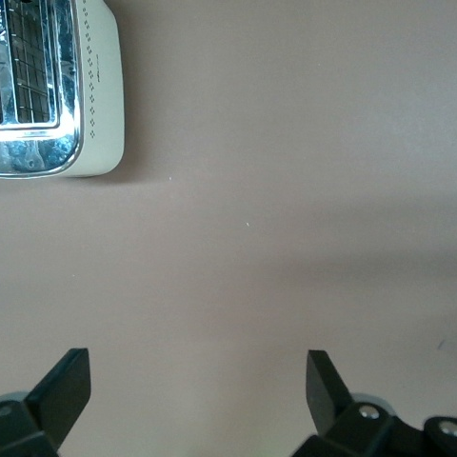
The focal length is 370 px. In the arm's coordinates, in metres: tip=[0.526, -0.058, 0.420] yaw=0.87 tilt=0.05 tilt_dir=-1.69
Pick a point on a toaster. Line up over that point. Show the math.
Toaster: pixel (30, 73)
Going straight down, the gripper lands at: (227, 240)
Offset right in the picture ≈ -0.214 m
Offset up in the picture ≈ 0.215 m
Picture right, in the arm's axes = (cos(yaw), sin(yaw)) = (cos(0.87), sin(0.87)) = (0.645, 0.764)
Picture up, in the arm's axes = (-sin(yaw), cos(yaw)) = (-0.764, 0.645)
Move = offset right × picture right + offset up × picture up = -0.214 × (0.645, 0.764) + 0.215 × (-0.764, 0.645) = (-0.302, -0.025) m
Target = tip + move = (0.526, -0.058) + (-0.302, -0.025) = (0.224, -0.083) m
Distance to move = √((-0.302)² + (-0.025)²) = 0.303 m
Lined up already (within 0.02 m)? 0.303 ≥ 0.02, so no
